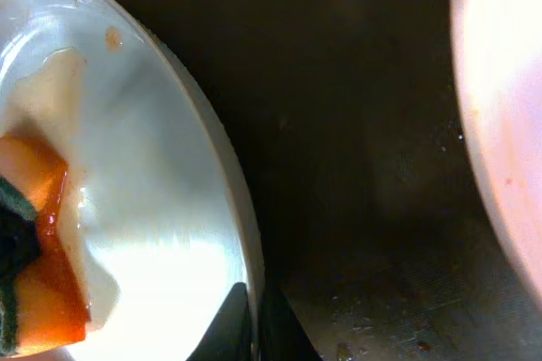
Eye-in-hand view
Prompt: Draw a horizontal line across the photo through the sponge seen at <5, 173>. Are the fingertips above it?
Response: No.

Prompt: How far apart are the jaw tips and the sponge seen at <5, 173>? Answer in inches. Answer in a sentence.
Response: From the fingertips, the distance to the sponge seen at <5, 173> comes to 4.8 inches.

